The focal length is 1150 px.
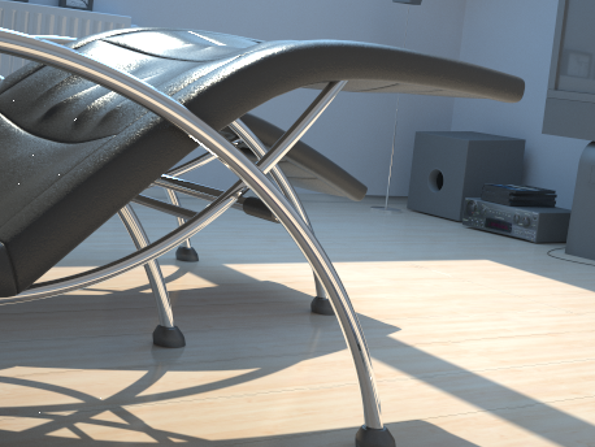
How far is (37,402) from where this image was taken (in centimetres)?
216

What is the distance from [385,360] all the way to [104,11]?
112 inches

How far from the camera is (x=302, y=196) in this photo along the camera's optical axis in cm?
582

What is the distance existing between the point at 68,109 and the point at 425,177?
12.8 ft

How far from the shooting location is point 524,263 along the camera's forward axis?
177 inches

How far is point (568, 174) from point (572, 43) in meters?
0.90

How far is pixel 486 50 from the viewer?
20.0 feet

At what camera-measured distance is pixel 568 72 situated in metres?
4.94

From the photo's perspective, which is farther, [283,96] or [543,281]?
[283,96]

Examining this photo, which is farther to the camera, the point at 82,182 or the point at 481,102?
the point at 481,102

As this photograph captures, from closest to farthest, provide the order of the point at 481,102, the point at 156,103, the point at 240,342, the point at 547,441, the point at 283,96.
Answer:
the point at 156,103, the point at 547,441, the point at 240,342, the point at 283,96, the point at 481,102

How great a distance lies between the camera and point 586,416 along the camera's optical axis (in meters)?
2.41

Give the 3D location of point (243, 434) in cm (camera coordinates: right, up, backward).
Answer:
(-10, -38, -208)

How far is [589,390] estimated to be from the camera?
262cm

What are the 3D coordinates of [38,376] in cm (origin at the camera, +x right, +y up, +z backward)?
(-51, -30, -232)

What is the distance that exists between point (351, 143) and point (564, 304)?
2432 millimetres

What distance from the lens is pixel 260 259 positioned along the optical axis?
3961mm

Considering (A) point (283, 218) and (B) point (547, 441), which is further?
(B) point (547, 441)

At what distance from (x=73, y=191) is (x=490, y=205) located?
3.81m

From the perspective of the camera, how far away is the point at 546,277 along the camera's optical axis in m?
4.20

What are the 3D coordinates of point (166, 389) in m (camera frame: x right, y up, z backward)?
(-0.26, -0.33, -2.32)

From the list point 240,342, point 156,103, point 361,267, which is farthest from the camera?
point 361,267

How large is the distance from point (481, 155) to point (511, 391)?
3173 millimetres
